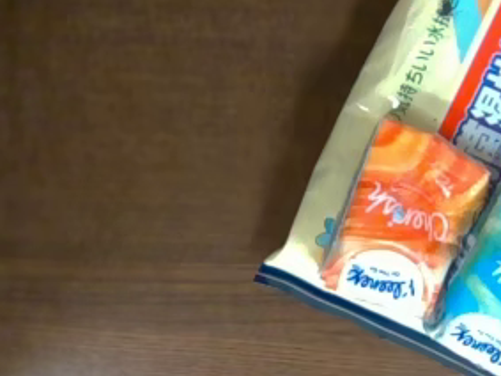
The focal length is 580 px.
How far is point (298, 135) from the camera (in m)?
0.288
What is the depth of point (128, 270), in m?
0.302
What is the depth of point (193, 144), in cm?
29.2
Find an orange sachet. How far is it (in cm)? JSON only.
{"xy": [418, 197], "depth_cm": 24.1}
